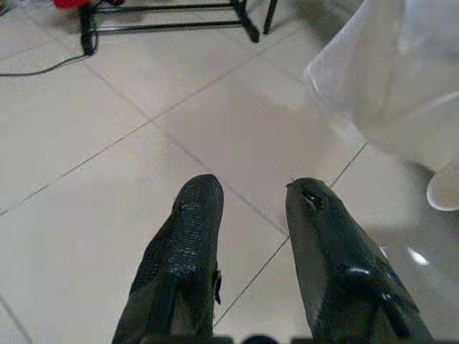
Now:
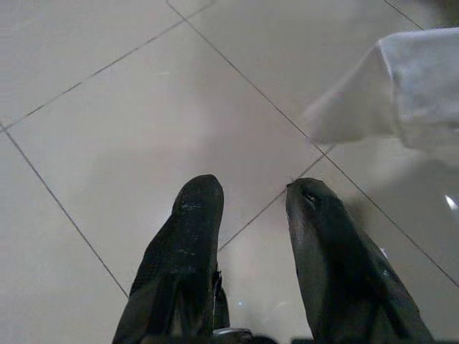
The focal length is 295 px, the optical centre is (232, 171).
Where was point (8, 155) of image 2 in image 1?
out of view
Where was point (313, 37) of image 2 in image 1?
[267, 134]
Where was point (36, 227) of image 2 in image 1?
out of view
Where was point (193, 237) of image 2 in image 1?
on the gripper
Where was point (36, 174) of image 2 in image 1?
out of view
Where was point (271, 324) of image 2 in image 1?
out of view
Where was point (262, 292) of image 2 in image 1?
out of view
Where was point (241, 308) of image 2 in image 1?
out of view
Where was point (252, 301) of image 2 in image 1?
out of view
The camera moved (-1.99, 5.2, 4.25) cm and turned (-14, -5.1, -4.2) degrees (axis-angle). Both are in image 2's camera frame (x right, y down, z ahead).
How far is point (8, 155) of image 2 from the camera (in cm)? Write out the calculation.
In image 1: out of view, so can't triangulate
Estimated depth ~ 67.2 cm
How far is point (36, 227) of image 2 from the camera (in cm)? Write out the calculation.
In image 1: out of view, so can't triangulate
Estimated depth ~ 63.1 cm
